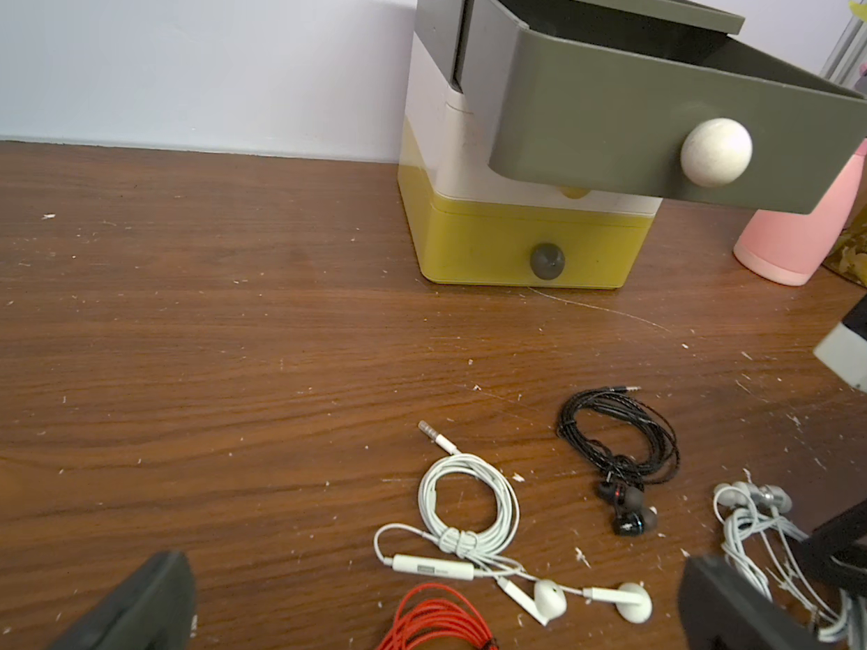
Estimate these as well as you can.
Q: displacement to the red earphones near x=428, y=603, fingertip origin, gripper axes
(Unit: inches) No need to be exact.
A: It's 0 in left, 4 in down and 2 in forward.
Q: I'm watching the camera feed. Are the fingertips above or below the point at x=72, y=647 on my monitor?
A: The fingertips appear above the point at x=72, y=647 in the picture.
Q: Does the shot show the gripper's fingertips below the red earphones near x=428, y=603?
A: No.
